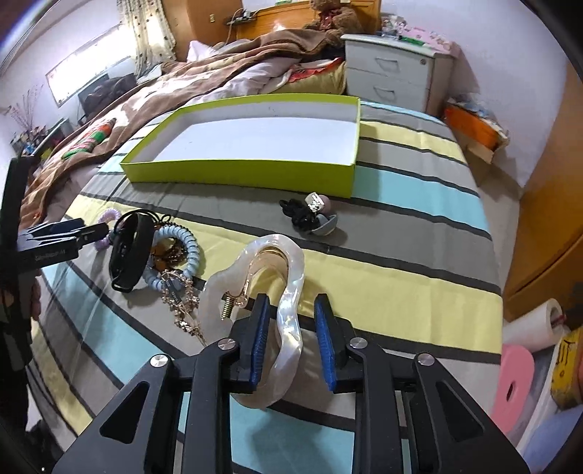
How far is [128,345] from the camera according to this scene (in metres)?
0.124

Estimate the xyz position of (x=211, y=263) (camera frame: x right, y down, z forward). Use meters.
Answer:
(-0.057, 0.013, 0.155)

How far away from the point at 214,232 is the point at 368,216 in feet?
0.393

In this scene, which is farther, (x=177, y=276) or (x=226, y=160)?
(x=226, y=160)

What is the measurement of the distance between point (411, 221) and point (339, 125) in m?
0.155

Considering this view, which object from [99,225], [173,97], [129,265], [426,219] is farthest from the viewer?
[173,97]

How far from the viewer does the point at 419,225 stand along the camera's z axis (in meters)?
0.152

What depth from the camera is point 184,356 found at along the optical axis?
0.119 m

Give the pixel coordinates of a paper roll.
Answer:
(536, 325)

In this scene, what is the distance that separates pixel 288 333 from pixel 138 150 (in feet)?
0.989

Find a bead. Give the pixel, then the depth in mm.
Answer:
(310, 215), 151 mm

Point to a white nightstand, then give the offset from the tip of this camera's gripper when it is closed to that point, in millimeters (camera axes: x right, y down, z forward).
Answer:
[394,73], offset (403, -701, 478)

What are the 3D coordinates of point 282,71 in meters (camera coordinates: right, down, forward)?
(-0.027, -0.696, 0.701)

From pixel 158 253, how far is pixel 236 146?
148 millimetres

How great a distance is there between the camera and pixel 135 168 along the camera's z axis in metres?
0.206

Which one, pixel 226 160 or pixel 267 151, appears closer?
pixel 226 160

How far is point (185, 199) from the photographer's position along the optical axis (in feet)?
0.648

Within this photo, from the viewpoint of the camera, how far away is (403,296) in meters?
0.125

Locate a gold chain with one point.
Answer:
[179, 303]

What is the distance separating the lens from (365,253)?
0.477ft

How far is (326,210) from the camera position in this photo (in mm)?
155
